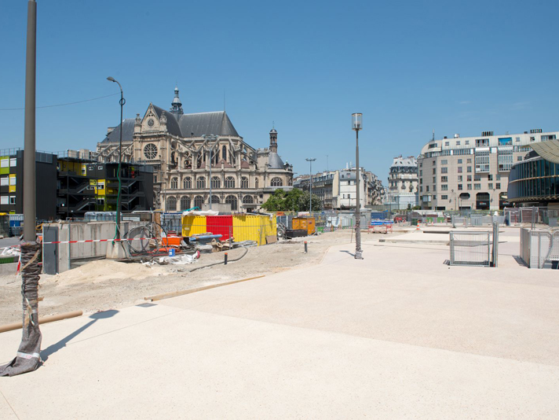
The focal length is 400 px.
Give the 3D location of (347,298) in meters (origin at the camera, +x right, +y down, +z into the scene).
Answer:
(1.50, 1.96, 8.89)

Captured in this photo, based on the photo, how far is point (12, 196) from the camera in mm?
46572

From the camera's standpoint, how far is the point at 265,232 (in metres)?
26.1

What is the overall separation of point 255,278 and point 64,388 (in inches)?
289

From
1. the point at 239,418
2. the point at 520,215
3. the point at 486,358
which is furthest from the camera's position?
the point at 520,215

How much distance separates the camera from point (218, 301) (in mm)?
8437

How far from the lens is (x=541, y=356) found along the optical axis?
5393 mm

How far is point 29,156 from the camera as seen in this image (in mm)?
5084

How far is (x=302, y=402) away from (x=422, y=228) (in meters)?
41.5

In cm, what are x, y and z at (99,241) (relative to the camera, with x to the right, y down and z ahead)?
(-775, 134, 1692)

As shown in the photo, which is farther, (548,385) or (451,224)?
(451,224)

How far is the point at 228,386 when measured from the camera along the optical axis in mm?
4412

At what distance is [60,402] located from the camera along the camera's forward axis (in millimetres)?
4027

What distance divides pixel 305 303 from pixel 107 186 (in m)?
49.8

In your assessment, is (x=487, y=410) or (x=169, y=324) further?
(x=169, y=324)

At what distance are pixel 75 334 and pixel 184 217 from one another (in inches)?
749

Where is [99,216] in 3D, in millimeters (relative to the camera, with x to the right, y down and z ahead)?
(-15452, 580, 33746)

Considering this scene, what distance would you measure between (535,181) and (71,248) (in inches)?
3000

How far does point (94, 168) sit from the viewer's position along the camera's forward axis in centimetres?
5162

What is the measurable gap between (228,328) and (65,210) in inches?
1935

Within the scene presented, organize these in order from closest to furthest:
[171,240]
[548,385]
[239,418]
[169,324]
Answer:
[239,418]
[548,385]
[169,324]
[171,240]

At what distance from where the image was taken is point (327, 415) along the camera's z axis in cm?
380

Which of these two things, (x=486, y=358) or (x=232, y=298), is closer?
(x=486, y=358)
